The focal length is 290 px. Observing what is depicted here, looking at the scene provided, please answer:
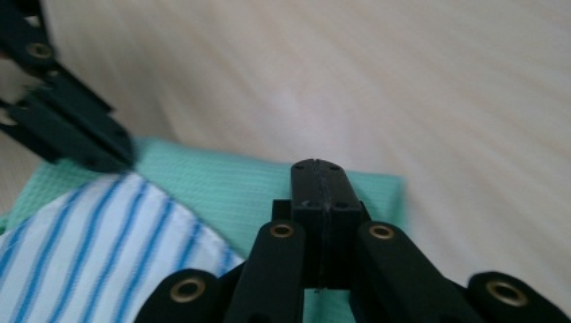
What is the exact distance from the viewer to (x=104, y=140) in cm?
11.9

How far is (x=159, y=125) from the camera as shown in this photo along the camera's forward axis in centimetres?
15.7

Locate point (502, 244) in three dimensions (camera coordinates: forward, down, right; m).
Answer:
(0.123, 0.035, 0.092)

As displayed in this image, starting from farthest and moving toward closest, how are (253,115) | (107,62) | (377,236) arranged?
(107,62) → (253,115) → (377,236)

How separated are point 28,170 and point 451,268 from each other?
8.12 inches

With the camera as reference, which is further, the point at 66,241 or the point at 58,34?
the point at 58,34

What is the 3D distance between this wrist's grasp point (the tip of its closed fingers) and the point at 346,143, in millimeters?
44

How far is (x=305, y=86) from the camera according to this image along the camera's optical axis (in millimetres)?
164

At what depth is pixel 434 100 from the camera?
0.156 meters

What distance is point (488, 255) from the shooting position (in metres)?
0.121

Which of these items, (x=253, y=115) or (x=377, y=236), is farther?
(x=253, y=115)

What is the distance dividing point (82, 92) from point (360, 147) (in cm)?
12.4

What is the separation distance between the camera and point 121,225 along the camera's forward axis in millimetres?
112

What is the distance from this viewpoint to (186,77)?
17.2 centimetres

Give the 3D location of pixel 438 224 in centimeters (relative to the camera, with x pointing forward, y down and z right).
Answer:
(12.7, 2.8, 6.7)

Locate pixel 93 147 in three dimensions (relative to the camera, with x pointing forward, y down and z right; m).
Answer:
(0.116, -0.006, -0.076)

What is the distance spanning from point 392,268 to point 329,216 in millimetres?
20

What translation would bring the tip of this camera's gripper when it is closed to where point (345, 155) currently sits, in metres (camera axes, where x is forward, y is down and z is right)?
(0.031, -0.009, 0.021)

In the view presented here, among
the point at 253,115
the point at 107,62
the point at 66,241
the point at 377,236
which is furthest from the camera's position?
the point at 107,62

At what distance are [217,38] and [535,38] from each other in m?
0.191

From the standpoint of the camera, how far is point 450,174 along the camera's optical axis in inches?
5.40

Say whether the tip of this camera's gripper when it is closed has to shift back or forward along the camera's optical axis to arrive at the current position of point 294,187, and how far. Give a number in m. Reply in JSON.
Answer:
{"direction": "back", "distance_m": 0.030}

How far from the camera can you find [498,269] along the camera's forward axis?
11.8cm

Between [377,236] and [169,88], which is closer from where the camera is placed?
[377,236]

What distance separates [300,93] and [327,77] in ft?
0.062

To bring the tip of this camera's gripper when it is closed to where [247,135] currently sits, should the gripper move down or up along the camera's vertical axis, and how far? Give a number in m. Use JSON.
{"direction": "up", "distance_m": 0.020}

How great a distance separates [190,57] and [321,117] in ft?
0.296
